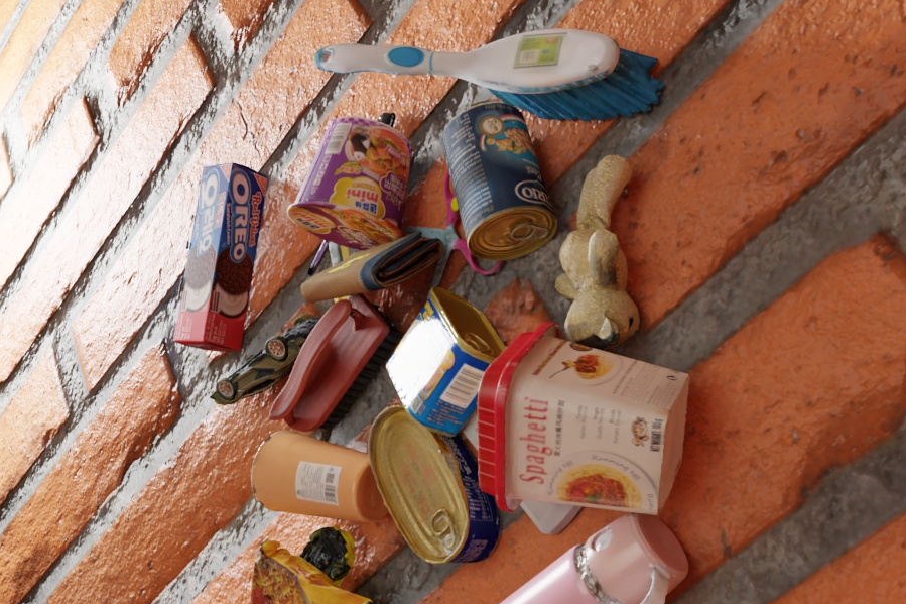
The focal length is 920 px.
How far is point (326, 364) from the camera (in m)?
0.843
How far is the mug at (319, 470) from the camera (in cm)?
84.7
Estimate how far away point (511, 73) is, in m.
0.759
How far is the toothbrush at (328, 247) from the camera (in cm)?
94.3
